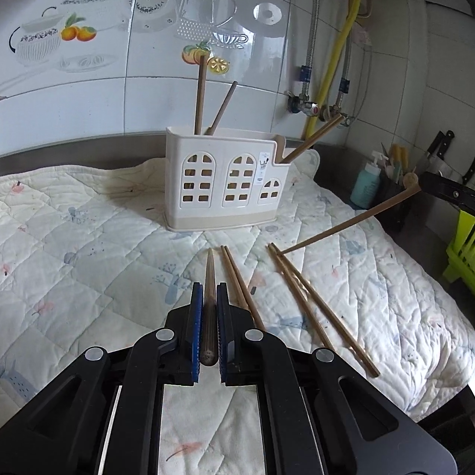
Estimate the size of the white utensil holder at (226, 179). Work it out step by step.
Actual size ≈ 15.8 cm
Edge pixels: (225, 227), (228, 128)
Size in pixels = sqrt((228 - 225)^2 + (227 - 128)^2) = 99 px
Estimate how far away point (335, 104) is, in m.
0.478
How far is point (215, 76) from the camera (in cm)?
38.0
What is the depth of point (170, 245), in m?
0.311
